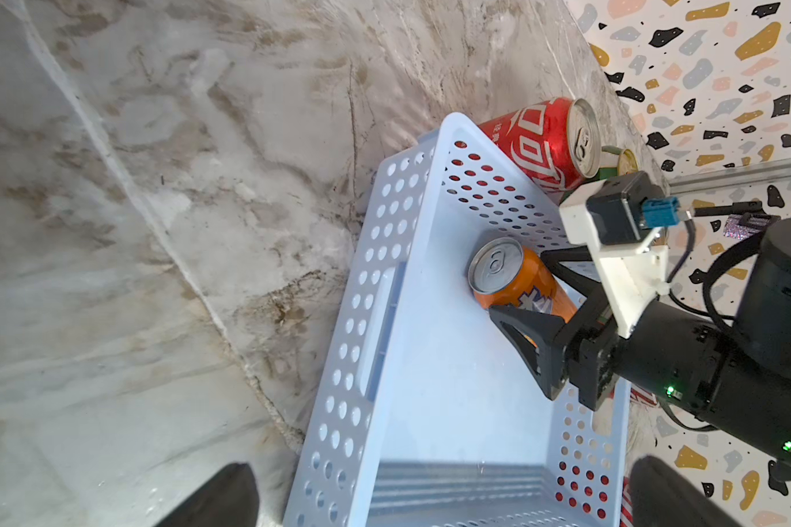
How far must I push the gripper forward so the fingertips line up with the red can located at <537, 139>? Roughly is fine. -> about 21 cm
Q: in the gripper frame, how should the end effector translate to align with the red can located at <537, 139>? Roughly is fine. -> right 7 cm; up 4 cm
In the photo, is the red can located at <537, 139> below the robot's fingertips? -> no
